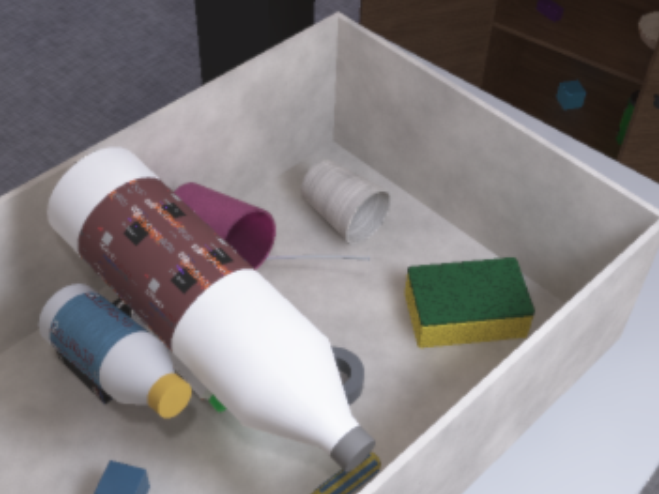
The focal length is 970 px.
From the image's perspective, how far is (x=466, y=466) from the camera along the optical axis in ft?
2.551

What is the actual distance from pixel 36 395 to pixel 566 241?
50.9 centimetres

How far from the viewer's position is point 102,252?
0.735m

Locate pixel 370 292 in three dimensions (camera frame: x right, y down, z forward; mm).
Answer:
(42, 45, 965)

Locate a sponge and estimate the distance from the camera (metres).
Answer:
[468, 301], 0.908 metres

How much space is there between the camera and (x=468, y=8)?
88.86 inches

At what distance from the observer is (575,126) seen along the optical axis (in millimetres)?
2505

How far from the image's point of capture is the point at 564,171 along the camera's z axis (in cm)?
86.9

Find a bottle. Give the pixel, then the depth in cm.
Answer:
[207, 303], 69.3 cm

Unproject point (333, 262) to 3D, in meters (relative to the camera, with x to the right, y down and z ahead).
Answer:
(0.004, 0.016, 0.991)

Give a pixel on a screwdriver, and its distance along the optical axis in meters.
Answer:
[337, 489], 0.796 meters

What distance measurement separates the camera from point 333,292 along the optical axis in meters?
0.964

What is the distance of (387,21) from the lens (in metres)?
2.203

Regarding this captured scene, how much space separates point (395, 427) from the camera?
2.821 feet
